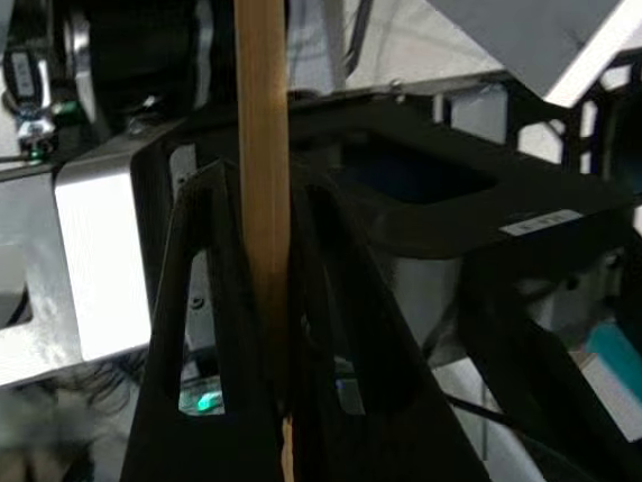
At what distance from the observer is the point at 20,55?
0.71 meters

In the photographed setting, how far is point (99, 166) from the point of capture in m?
0.45

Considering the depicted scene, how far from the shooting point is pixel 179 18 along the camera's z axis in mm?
766

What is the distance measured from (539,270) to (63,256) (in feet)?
0.95

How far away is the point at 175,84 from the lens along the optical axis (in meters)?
0.81

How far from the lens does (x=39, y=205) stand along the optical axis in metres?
0.44

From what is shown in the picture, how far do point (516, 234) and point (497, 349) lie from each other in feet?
0.16

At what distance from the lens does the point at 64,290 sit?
464mm

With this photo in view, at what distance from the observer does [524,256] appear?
1.060 ft

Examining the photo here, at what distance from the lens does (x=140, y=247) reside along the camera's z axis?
475 mm

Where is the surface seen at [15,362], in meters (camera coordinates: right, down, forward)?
(-0.207, 0.082, 0.464)

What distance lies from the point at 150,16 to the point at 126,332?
40.3 centimetres

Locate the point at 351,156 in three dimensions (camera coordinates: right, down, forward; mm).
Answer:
(16, -54, 474)

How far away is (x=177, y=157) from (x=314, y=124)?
0.09m
